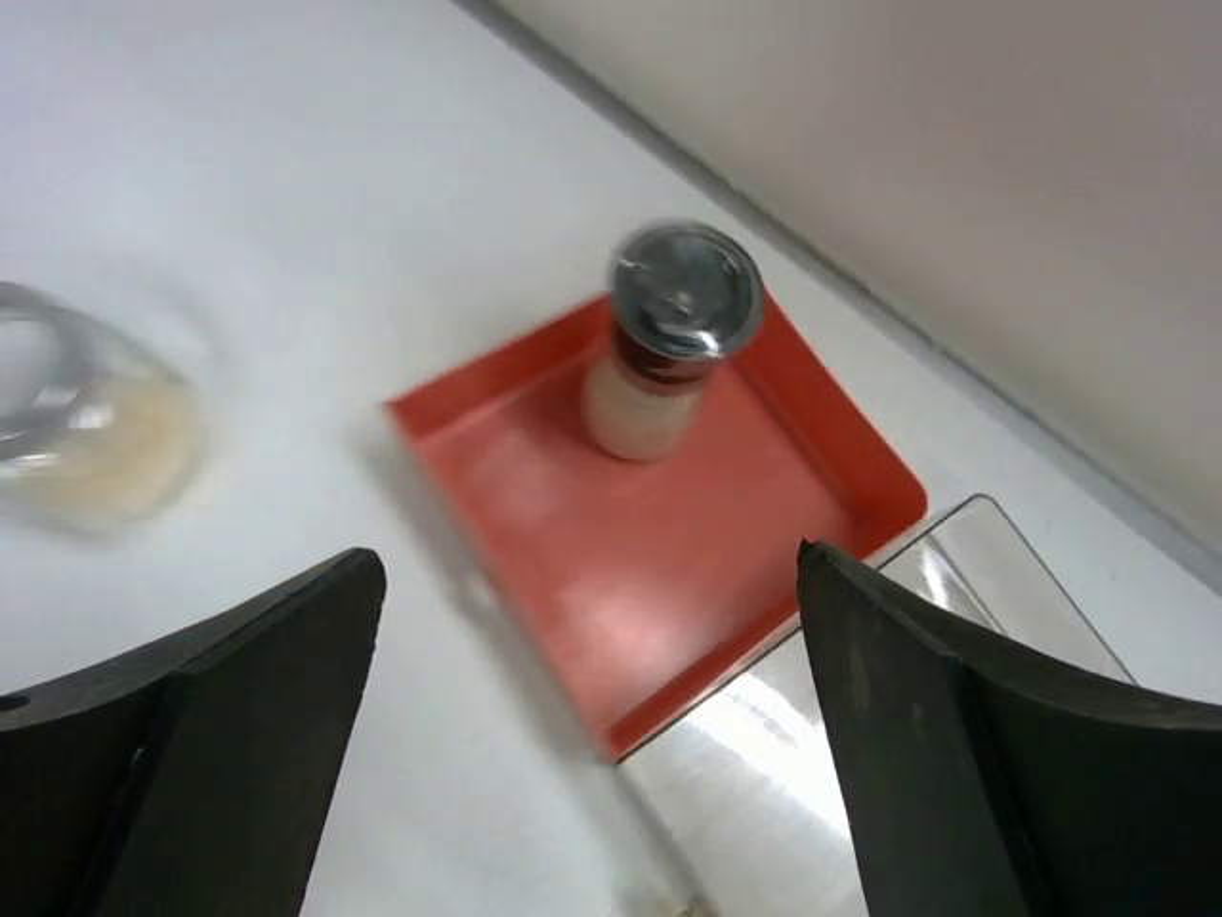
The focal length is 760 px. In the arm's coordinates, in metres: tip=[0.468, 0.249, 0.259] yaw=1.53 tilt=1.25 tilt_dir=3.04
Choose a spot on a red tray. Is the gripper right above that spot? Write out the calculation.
Red tray: pixel (575, 554)
Going straight down, the gripper lands at: (529, 676)
Error right in the image ≈ 0.022 m
Error up in the image ≈ 0.060 m
Image right, in the arm's axes = (cos(yaw), sin(yaw)) = (cos(1.53), sin(1.53)) = (0.041, 0.999)
Image up, in the arm's axes = (-sin(yaw), cos(yaw)) = (-0.999, 0.041)
Move = error right * image right + error up * image up = 0.022 * (0.041, 0.999) + 0.060 * (-0.999, 0.041) = (-0.059, 0.024) m
Target = tip + move = (0.468, 0.249) + (-0.059, 0.024) = (0.409, 0.273) m
Length of the move = sqrt((-0.059)^2 + 0.024^2) = 0.064 m
Lined up (within 0.02 m)? 0.064 >= 0.02, so no
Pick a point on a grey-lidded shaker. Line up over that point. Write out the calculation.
Grey-lidded shaker: pixel (671, 344)
Going straight down, the gripper lands at: (529, 676)
Error right in the image ≈ 0.044 m
Error up in the image ≈ 0.109 m
Image right, in the arm's axes = (cos(yaw), sin(yaw)) = (cos(1.53), sin(1.53)) = (0.041, 0.999)
Image up, in the arm's axes = (-sin(yaw), cos(yaw)) = (-0.999, 0.041)
Move = error right * image right + error up * image up = 0.044 * (0.041, 0.999) + 0.109 * (-0.999, 0.041) = (-0.107, 0.048) m
Target = tip + move = (0.468, 0.249) + (-0.107, 0.048) = (0.361, 0.297) m
Length of the move = sqrt((-0.107)^2 + 0.048^2) = 0.117 m
Lined up already (within 0.02 m)? 0.117 >= 0.02, so no
